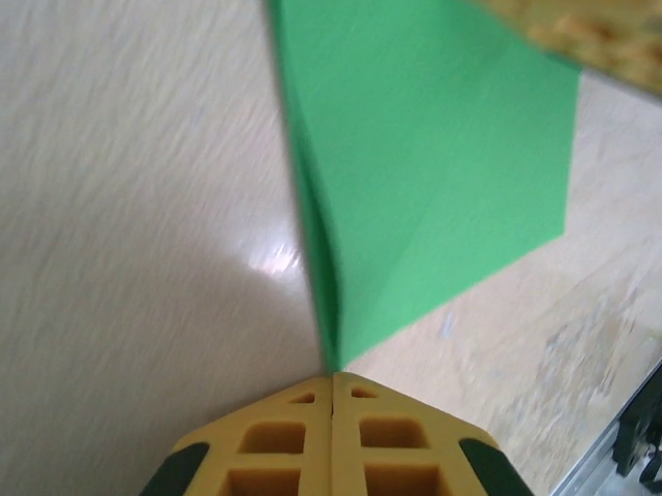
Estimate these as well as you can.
point x=494, y=382 behind point x=498, y=251 (depth): 25 mm.
farther of point x=337, y=450 and point x=453, y=159: Point x=453, y=159.
range to point x=381, y=81: 77 mm.
point x=596, y=60 distance to camera: 80 mm.
point x=453, y=159 ↔ point x=381, y=81 distance: 29 mm.
